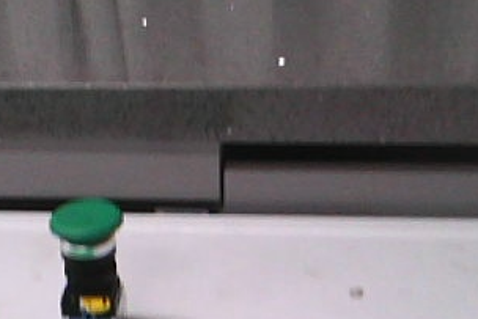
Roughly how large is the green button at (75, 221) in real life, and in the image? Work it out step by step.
Physical span ≈ 3.6 cm
Edge pixels: (51, 221), (121, 221)
Apparent span = 121 - 51 = 70 px
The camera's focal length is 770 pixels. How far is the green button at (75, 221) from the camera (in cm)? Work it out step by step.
Depth = focal length × physical span / apparent span = 770 × 3.6 / 70 = 39.6 cm
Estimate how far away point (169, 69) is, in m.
0.542
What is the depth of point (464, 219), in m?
0.541
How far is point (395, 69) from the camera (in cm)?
51.5
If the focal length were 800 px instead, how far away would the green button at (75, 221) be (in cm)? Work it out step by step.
Depth = focal length × physical span / apparent span = 800 × 3.6 / 70 = 41.1 cm
